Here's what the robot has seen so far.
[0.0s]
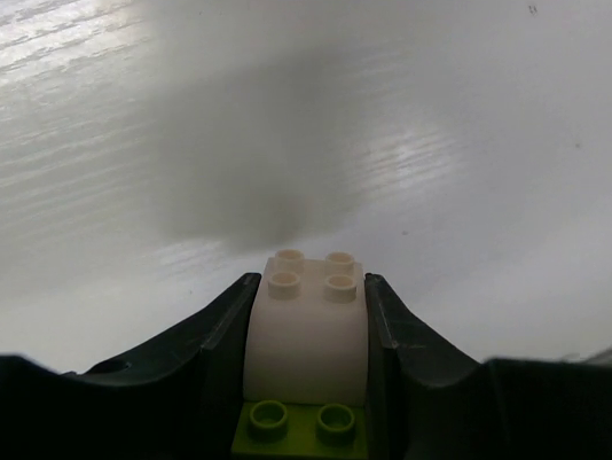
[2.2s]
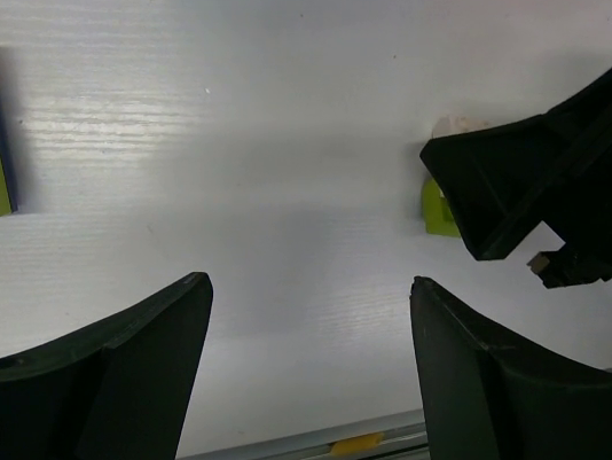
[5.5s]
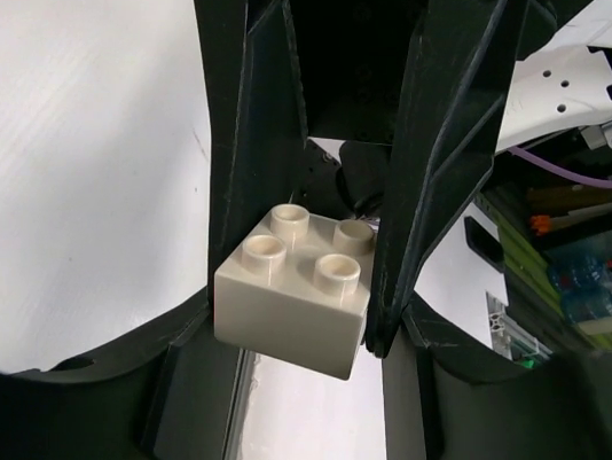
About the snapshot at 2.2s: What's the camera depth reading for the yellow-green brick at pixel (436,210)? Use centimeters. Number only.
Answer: 27.1
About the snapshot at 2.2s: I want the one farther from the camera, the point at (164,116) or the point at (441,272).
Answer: point at (441,272)
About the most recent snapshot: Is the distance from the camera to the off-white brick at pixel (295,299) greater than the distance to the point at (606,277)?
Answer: no
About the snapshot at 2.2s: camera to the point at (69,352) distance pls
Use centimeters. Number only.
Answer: 8.4
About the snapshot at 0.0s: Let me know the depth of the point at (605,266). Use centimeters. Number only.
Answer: 21.9
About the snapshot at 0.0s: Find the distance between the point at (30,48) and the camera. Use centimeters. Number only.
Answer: 13.0
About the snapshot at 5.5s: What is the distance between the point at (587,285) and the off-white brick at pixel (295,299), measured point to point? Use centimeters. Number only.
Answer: 461.0
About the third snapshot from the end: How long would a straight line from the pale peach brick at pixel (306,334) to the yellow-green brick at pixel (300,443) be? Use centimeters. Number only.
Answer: 2.6
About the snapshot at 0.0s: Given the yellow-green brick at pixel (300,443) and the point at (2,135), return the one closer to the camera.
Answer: yellow-green brick at pixel (300,443)
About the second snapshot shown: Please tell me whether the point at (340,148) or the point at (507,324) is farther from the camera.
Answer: point at (507,324)
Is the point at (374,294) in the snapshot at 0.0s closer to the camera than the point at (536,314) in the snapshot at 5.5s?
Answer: yes
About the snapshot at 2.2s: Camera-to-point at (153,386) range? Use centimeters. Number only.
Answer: 10.5
